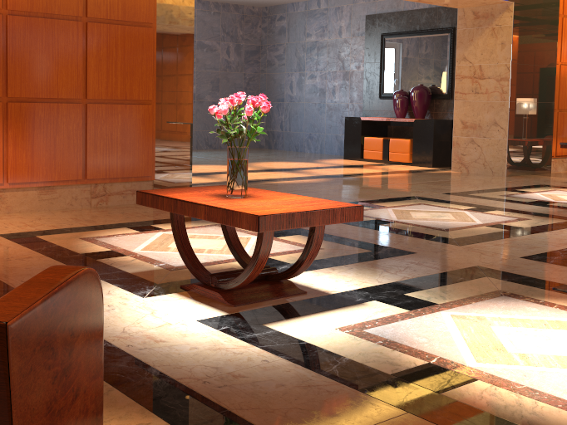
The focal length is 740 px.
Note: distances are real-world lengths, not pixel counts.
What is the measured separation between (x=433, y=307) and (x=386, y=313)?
306 mm

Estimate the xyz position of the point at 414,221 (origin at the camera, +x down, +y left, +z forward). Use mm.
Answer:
(76, -1221, 7027)

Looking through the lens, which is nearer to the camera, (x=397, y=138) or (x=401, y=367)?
(x=401, y=367)

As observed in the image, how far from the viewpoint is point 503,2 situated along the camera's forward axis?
458 inches

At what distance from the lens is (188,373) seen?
293cm

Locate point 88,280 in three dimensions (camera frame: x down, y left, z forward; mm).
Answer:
(191, 541, 2031)

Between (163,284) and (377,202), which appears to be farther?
(377,202)

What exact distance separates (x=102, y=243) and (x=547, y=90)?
9.30 meters

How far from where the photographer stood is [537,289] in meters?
4.51

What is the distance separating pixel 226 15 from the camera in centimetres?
1711

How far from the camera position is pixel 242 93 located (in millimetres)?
4084

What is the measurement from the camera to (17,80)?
6.62m

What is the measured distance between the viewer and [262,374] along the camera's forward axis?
9.66 ft

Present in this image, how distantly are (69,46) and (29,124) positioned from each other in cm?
86

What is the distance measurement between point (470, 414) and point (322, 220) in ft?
4.52

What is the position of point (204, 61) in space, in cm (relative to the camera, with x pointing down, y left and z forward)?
(-353, 182, 1687)

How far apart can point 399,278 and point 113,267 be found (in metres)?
1.81

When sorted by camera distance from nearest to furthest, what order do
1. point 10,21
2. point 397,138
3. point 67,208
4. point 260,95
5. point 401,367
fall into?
point 401,367 → point 260,95 → point 10,21 → point 67,208 → point 397,138

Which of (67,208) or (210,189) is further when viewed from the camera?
(67,208)

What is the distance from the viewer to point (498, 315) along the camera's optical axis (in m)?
3.91

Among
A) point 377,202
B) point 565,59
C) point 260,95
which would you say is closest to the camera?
point 260,95

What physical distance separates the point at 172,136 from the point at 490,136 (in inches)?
244

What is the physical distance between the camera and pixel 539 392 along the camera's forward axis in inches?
114
